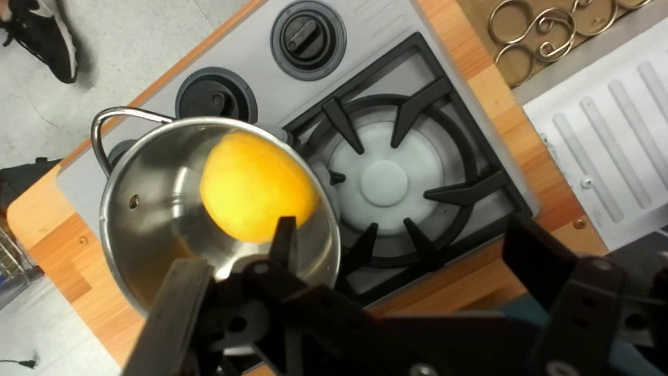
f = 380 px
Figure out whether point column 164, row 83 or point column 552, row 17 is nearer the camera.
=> point column 164, row 83
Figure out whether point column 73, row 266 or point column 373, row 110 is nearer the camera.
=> point column 373, row 110
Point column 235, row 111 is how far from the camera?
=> ~9.9 inches
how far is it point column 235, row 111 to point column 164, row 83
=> ~2.5 inches
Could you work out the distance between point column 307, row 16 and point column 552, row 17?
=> ~8.4 inches
